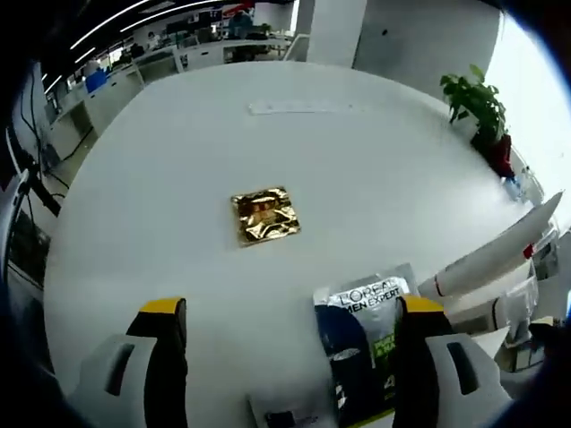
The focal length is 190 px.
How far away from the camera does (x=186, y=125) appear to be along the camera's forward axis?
0.297 m

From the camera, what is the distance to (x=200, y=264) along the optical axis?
6.42 inches

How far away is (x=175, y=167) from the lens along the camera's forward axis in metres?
0.233

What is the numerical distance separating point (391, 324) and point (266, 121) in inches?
13.69

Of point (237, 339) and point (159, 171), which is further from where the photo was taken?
point (159, 171)

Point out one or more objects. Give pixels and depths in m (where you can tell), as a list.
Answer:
- round white table [178,151]: 0.253 m
- gold sachet [264,214]: 0.198 m
- white tube [497,259]

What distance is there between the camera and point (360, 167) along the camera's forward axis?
10.10 inches

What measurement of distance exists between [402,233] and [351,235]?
0.233 ft

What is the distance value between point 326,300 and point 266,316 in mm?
54

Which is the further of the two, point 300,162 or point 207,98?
point 207,98

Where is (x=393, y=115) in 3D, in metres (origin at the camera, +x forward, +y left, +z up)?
(0.409, -0.296, 0.274)

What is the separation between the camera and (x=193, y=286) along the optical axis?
0.150 m

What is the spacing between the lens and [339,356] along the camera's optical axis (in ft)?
0.397

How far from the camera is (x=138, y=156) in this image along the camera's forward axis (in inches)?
9.73

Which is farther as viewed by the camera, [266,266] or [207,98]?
[207,98]

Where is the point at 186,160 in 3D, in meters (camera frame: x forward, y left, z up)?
(0.242, 0.146, 0.077)

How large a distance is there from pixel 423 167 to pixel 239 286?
14.27 inches

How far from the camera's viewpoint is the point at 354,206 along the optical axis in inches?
8.45
